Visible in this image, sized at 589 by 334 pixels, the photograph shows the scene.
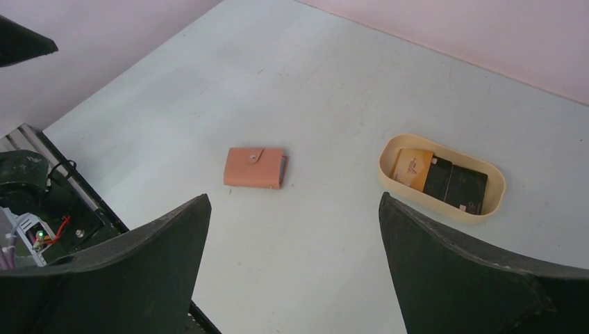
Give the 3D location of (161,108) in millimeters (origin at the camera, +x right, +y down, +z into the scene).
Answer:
(-314, -136, 691)

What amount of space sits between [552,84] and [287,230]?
582 millimetres

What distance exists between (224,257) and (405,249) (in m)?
0.43

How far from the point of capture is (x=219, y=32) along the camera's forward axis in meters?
0.81

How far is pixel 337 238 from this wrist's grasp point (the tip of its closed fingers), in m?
0.35

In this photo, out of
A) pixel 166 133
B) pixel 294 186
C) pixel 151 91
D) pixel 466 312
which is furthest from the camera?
pixel 151 91

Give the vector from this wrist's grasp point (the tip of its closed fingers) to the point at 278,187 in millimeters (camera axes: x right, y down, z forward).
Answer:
(-31, 19, 382)

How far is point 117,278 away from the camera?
7.2 centimetres

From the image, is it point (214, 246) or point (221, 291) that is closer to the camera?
point (221, 291)

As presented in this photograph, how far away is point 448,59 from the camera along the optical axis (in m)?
0.65

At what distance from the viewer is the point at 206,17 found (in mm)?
858

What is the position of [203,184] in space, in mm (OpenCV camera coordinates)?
(-178, 33, 569)

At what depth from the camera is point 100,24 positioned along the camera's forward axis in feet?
2.40

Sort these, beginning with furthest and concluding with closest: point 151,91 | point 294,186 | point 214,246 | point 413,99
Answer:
point 151,91 → point 413,99 → point 294,186 → point 214,246

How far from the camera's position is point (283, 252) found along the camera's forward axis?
0.48 metres

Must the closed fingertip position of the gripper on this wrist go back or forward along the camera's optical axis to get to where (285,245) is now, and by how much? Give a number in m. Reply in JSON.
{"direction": "forward", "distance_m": 0.340}

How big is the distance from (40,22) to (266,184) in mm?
623

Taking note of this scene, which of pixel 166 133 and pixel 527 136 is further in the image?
pixel 166 133

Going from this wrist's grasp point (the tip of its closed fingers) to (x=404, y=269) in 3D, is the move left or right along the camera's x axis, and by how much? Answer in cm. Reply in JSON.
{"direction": "right", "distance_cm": 4.3}

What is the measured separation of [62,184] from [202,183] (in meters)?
0.29

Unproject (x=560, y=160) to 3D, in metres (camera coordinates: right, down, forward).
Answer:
(0.448, -0.011, 0.504)

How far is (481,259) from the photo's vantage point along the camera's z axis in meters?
0.08

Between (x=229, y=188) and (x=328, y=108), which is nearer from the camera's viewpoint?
(x=229, y=188)

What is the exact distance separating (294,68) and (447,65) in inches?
13.32

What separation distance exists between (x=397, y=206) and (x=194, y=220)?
0.09 metres

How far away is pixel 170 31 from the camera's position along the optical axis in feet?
2.87

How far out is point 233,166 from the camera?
55.0cm
